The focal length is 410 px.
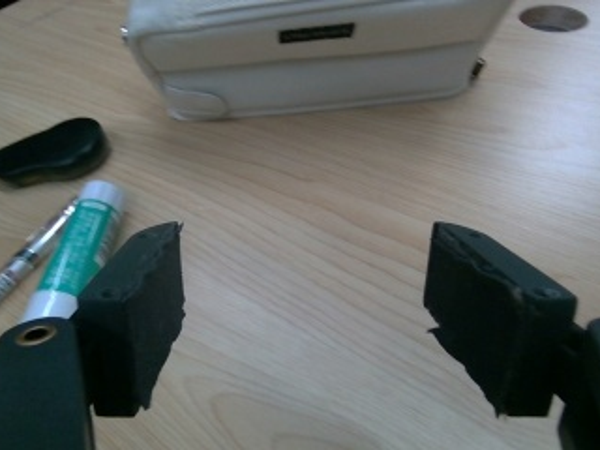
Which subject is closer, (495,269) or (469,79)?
(495,269)

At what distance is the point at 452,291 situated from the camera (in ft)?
0.297

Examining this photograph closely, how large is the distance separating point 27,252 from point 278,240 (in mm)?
137

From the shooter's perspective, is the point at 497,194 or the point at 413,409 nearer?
the point at 413,409

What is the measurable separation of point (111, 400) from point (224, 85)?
21.7cm

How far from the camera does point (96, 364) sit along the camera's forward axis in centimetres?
6.8

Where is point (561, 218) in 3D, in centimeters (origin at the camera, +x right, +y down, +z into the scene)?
(13.2, -0.3, 21.5)

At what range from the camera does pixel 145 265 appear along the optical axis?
0.078 metres

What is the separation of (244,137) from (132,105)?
0.105 m

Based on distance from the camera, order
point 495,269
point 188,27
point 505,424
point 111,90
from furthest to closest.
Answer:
1. point 111,90
2. point 188,27
3. point 505,424
4. point 495,269

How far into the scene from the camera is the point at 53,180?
25.7 centimetres

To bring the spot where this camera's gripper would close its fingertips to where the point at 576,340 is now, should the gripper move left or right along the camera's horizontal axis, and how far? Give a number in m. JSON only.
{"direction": "right", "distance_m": 0.046}

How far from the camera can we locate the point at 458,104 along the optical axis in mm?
281

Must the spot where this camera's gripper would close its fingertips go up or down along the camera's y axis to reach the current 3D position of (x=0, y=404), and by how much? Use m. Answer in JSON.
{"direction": "down", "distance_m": 0.017}

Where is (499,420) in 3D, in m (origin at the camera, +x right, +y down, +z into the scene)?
(0.074, 0.073, 0.157)

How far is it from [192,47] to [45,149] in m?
0.126

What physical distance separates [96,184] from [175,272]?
0.158 meters

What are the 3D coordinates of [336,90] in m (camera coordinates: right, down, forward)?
(0.023, -0.088, 0.269)

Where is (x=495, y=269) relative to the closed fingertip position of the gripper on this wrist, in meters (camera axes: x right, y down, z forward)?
(0.035, 0.002, -0.035)

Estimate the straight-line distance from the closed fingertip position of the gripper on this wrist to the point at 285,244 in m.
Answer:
0.102

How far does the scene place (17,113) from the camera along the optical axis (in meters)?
0.311

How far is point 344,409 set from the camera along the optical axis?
0.162 metres

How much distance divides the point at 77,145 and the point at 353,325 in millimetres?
204

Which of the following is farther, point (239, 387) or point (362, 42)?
point (362, 42)

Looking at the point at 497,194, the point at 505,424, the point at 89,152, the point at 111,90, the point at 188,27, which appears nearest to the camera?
the point at 505,424

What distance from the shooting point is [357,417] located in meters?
0.160

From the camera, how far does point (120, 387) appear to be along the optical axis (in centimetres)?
6.9
